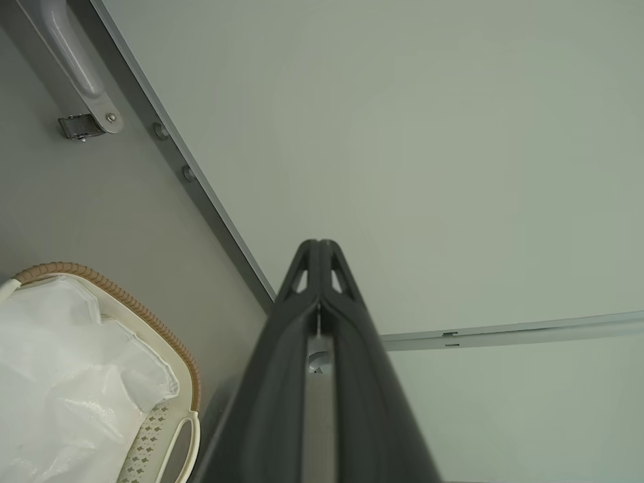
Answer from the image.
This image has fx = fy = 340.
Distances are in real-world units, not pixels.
- distance from the spot at pixel (x=515, y=197) to the spot at pixel (x=107, y=138): 72 centimetres
- viewer distance to the spot at pixel (x=421, y=89): 51 centimetres
- farther from camera (the spot at pixel (x=565, y=430) vs the spot at pixel (x=515, y=197)): the spot at pixel (x=565, y=430)
